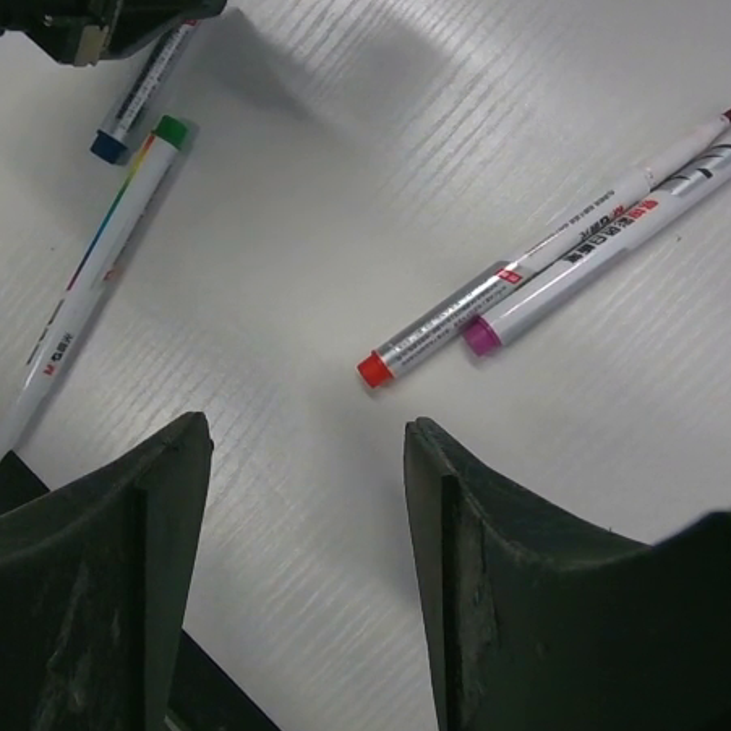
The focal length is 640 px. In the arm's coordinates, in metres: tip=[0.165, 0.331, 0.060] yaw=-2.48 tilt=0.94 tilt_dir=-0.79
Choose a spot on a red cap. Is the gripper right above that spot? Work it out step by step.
Red cap: at (373, 368)
Where the gripper would land: (344, 414)
Offset right in the picture ~ 0.010 m
Offset up in the picture ~ 0.014 m
Picture right, in the arm's axes = (cos(yaw), sin(yaw)) = (cos(-2.48), sin(-2.48)) = (-0.789, -0.614)
Picture up, in the arm's axes = (-sin(yaw), cos(yaw)) = (0.614, -0.789)
Move = offset right * picture right + offset up * picture up = 0.010 * (-0.789, -0.614) + 0.014 * (0.614, -0.789) = (0.001, -0.017) m
New position = tip + move = (0.165, 0.331) + (0.001, -0.017) = (0.166, 0.314) m
Length of the move = sqrt(0.001**2 + (-0.017)**2) = 0.017 m
Lined up (within 0.02 m)? 0.017 < 0.02, so yes
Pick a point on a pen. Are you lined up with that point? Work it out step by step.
Pen: at (441, 323)
Where the gripper would land: (344, 414)
Offset right in the picture ~ 0.029 m
Offset up in the picture ~ 0.026 m
Picture right, in the arm's axes = (cos(yaw), sin(yaw)) = (cos(-2.48), sin(-2.48)) = (-0.789, -0.614)
Picture up, in the arm's axes = (-sin(yaw), cos(yaw)) = (0.614, -0.789)
Move = offset right * picture right + offset up * picture up = 0.029 * (-0.789, -0.614) + 0.026 * (0.614, -0.789) = (-0.007, -0.038) m
New position = tip + move = (0.165, 0.331) + (-0.007, -0.038) = (0.158, 0.293) m
Length of the move = sqrt((-0.007)**2 + (-0.038)**2) = 0.039 m
Lined up (within 0.02 m)? 0.039 >= 0.02, so no
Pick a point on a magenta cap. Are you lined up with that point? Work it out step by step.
Magenta cap: at (482, 339)
Where the gripper would land: (344, 414)
Offset right in the picture ~ 0.041 m
Offset up in the picture ~ 0.022 m
Picture right, in the arm's axes = (cos(yaw), sin(yaw)) = (cos(-2.48), sin(-2.48)) = (-0.789, -0.614)
Picture up, in the arm's axes = (-sin(yaw), cos(yaw)) = (0.614, -0.789)
Move = offset right * picture right + offset up * picture up = 0.041 * (-0.789, -0.614) + 0.022 * (0.614, -0.789) = (-0.019, -0.043) m
New position = tip + move = (0.165, 0.331) + (-0.019, -0.043) = (0.146, 0.288) m
Length of the move = sqrt((-0.019)**2 + (-0.043)**2) = 0.047 m
Lined up (within 0.02 m)? 0.047 >= 0.02, so no
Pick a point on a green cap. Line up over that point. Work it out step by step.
Green cap: at (172, 130)
Where the gripper would land: (344, 414)
Offset right in the picture ~ -0.054 m
Offset up in the picture ~ 0.089 m
Picture right, in the arm's axes = (cos(yaw), sin(yaw)) = (cos(-2.48), sin(-2.48)) = (-0.789, -0.614)
Picture up, in the arm's axes = (-sin(yaw), cos(yaw)) = (0.614, -0.789)
Move = offset right * picture right + offset up * picture up = -0.054 * (-0.789, -0.614) + 0.089 * (0.614, -0.789) = (0.097, -0.037) m
New position = tip + move = (0.165, 0.331) + (0.097, -0.037) = (0.262, 0.294) m
Length of the move = sqrt(0.097**2 + (-0.037)**2) = 0.104 m
Lined up already (within 0.02 m)? 0.104 >= 0.02, so no
